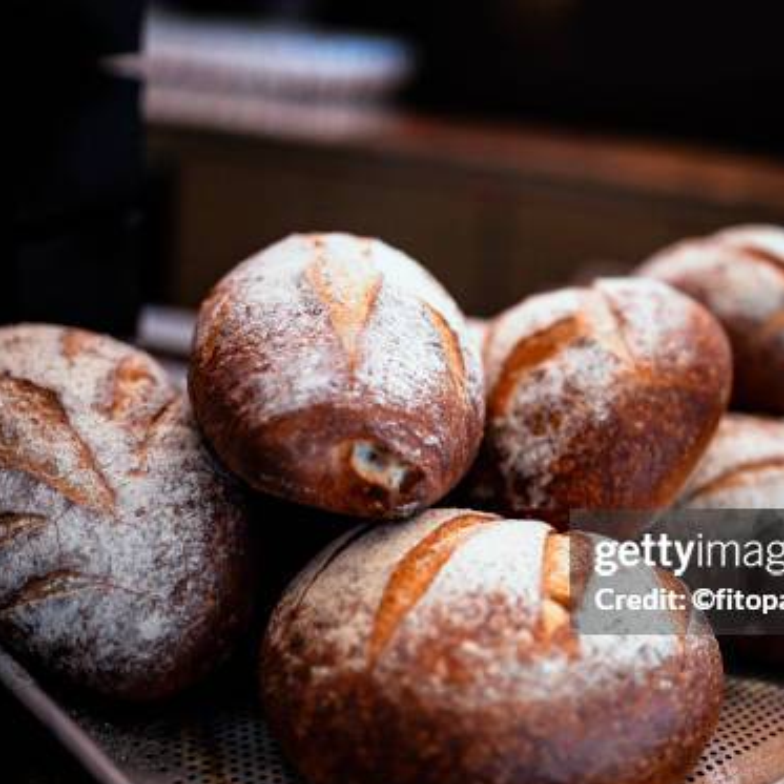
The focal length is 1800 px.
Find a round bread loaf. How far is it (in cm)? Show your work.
Pixel: (480, 686)
Edges: (265, 640), (707, 732)
Size in pixels = √((707 - 265)² + (732 - 640)²) = 451 px
Actual size ≈ 20.0 cm
Distance from the camera = focal length × actual size / size in pixels = 1800 × 20.0 / 451 = 79.8 cm
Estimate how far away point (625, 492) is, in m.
0.924
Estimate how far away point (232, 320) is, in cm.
88.7
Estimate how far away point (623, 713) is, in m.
0.794
